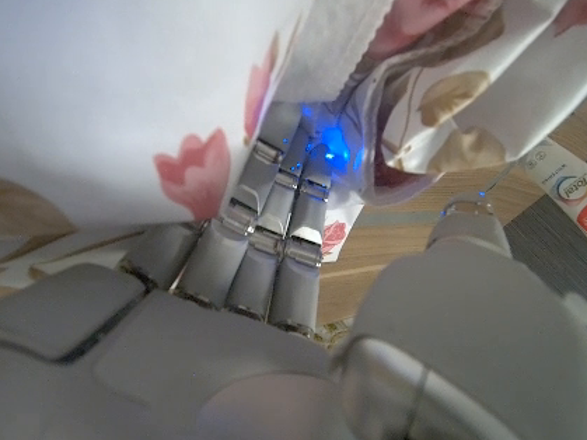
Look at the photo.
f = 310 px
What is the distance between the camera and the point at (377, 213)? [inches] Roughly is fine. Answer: 10 inches
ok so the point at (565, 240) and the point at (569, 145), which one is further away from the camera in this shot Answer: the point at (565, 240)
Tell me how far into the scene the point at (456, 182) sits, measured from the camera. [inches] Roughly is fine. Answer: 11 inches
